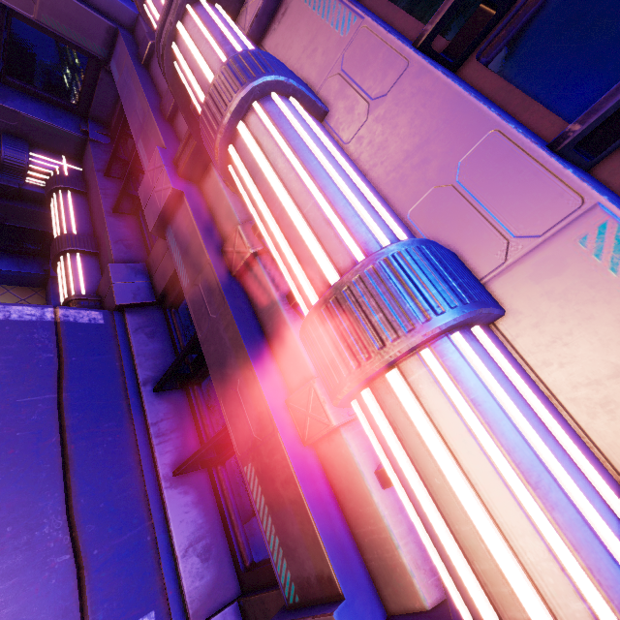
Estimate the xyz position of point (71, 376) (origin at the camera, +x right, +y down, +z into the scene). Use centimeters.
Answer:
(-302, 84, 392)

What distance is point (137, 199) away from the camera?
599cm

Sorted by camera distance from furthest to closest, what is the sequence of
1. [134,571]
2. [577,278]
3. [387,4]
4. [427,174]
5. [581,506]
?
[134,571], [387,4], [427,174], [577,278], [581,506]

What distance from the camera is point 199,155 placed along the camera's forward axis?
3.79 metres

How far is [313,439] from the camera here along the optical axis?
2.46 metres

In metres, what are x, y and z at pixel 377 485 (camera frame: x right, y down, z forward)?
(0.48, 1.26, 2.23)

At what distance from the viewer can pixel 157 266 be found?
5160 millimetres

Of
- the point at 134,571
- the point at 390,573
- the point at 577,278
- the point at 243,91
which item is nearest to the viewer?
the point at 577,278

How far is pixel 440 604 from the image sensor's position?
75.4 inches

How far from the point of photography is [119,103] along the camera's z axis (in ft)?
22.8

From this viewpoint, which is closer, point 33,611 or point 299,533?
point 299,533

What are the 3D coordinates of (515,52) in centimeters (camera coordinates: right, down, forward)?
(140, -175, 212)

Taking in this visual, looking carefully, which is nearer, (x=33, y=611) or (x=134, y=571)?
(x=33, y=611)

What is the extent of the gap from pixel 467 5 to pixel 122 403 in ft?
17.9

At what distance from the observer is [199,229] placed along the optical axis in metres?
3.47

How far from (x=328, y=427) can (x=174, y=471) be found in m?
2.60

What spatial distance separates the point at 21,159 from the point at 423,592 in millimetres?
9369

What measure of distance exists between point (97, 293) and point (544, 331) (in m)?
6.33

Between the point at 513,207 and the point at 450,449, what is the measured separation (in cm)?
115

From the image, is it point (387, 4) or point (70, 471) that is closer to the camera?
point (387, 4)

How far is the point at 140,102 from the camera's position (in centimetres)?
488

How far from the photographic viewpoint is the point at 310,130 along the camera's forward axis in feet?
6.11

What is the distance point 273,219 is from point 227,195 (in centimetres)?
216
